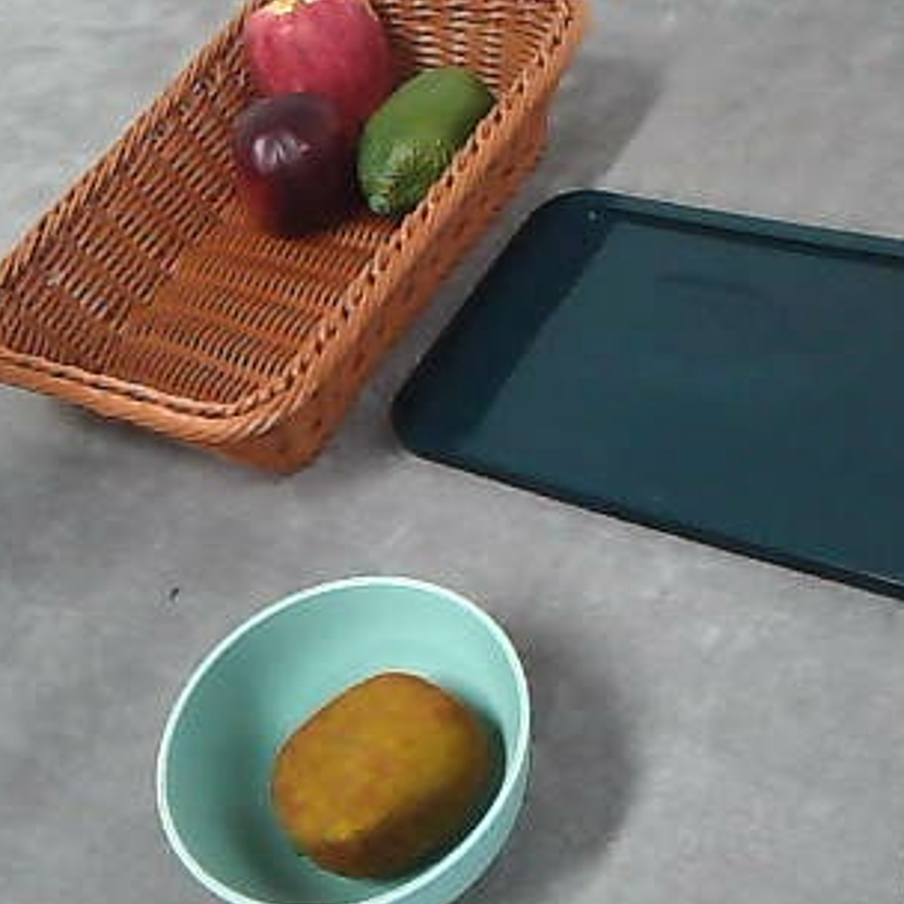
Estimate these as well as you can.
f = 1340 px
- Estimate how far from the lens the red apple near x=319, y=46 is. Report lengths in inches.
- That's 25.0 in.
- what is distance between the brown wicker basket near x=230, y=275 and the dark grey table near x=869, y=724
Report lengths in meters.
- Straight line: 0.370 m.
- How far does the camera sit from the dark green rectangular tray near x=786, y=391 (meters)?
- It's about 0.517 m away.
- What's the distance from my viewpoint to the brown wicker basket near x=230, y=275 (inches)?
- 25.4 in or so.
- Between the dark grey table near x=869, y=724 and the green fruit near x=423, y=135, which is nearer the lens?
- The dark grey table is in front.
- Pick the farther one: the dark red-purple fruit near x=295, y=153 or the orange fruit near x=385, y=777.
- I'd go with the dark red-purple fruit.
